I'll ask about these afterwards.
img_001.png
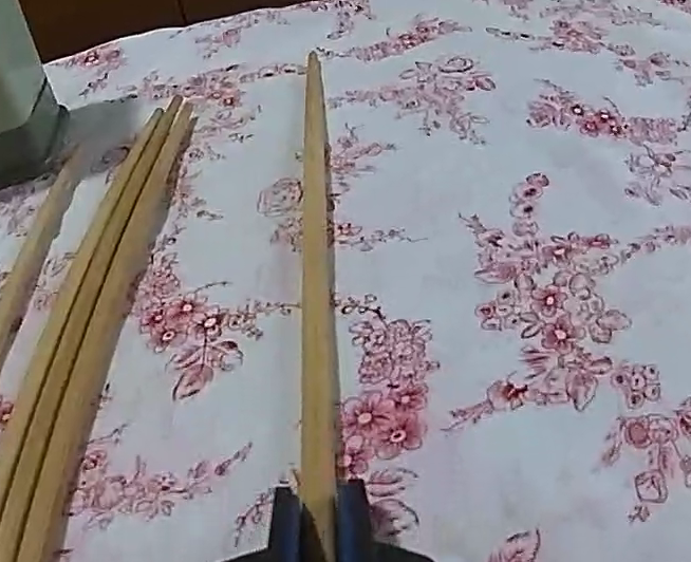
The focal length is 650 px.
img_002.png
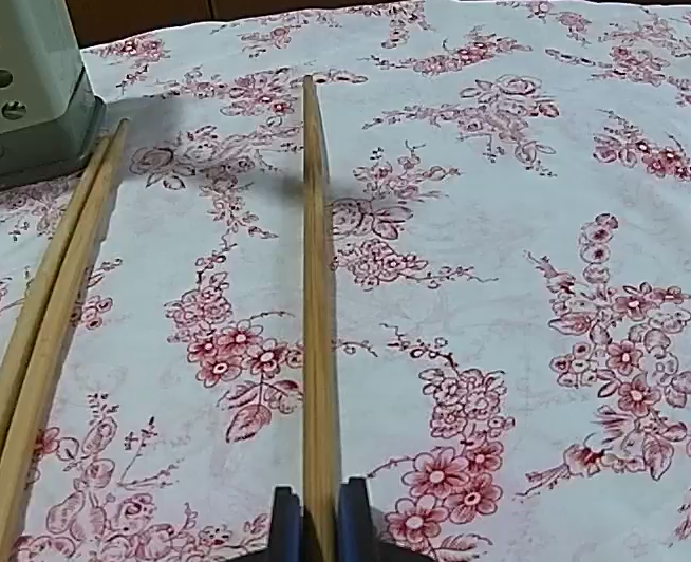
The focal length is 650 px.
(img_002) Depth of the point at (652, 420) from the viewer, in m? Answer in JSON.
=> {"answer_m": 0.139}
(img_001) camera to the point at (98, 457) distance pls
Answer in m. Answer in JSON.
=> {"answer_m": 0.145}
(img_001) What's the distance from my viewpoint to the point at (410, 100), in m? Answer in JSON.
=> {"answer_m": 0.251}
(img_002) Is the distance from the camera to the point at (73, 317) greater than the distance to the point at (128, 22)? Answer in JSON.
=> {"answer": false}
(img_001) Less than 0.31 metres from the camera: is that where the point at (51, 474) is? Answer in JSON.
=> {"answer": true}
